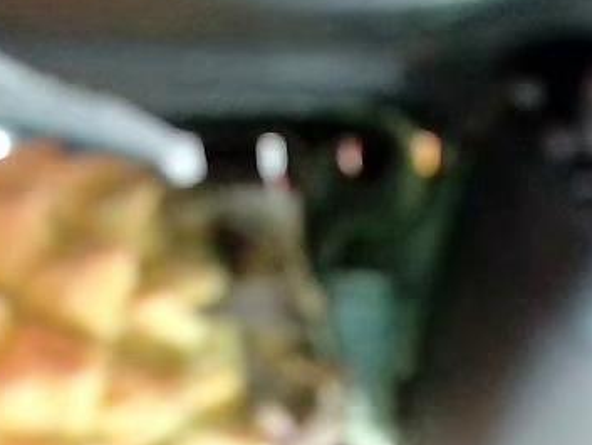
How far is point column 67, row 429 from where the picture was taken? The depth is 71 millimeters.
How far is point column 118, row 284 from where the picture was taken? The depth is 75 millimeters.
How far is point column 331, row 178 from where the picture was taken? The depth is 90 millimeters.
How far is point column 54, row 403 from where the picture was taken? The depth is 69 millimeters.
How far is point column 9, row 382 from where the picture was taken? The depth is 68 millimeters.
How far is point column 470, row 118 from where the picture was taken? The depth is 61 millimeters.
